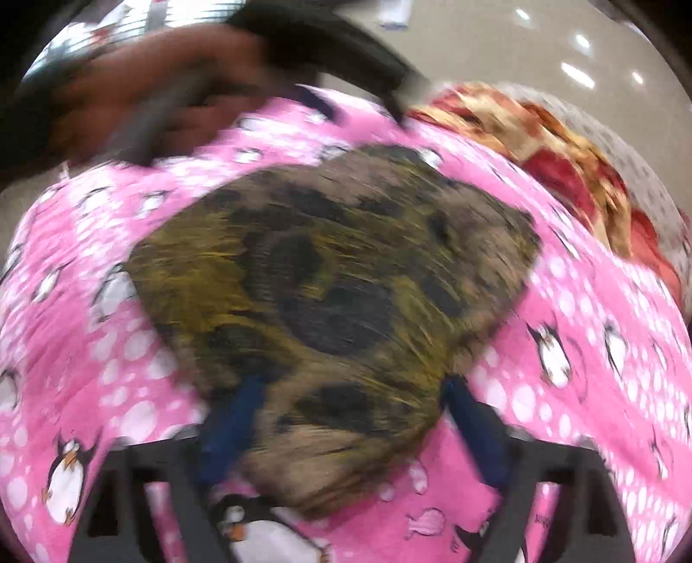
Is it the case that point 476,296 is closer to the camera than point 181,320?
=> Nope
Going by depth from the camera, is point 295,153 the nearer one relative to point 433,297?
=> Nope
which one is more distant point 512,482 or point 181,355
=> point 181,355
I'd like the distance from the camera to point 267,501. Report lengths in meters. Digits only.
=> 0.080
